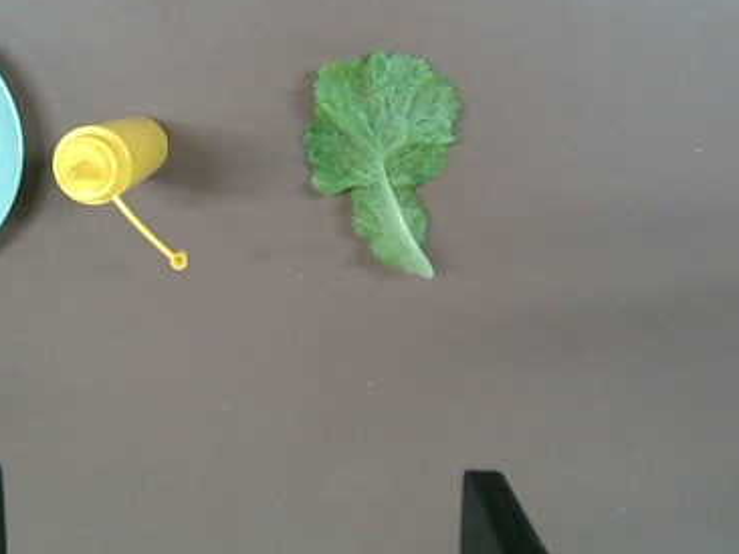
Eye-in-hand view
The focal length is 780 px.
the yellow squeeze bottle at x=99, y=160 in-plane end effector correction (metres; count right and down as positive) ... (-0.098, -0.051)
planar end effector move to the leaf at x=378, y=138 (metres; count right and down as positive) ... (0.080, -0.059)
approach-axis distance from the fingertips to the leaf at x=378, y=138 (metres) ... 0.428
fingertip plane to the yellow squeeze bottle at x=99, y=160 (metres) ... 0.300
